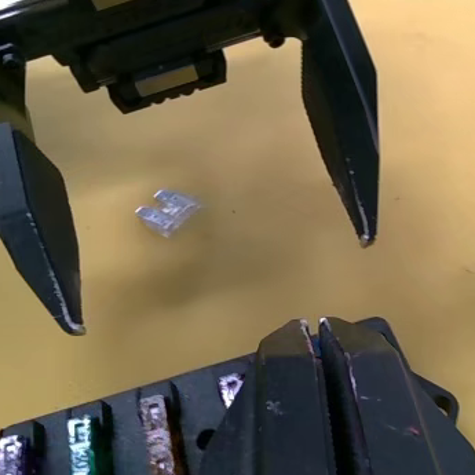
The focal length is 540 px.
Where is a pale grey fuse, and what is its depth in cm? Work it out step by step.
Position in the image: (167, 211)
Endpoints: (149, 226), (185, 194)
Apparent span = √((185 - 149)² + (226 - 194)²) = 48 px
True span ≈ 1.7 cm
Distance from the camera = focal length · true span / apparent span = 540 · 1.7 / 48 = 19.1 cm
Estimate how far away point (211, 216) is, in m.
0.19
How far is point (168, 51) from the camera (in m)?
0.15
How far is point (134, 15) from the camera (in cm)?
14.0
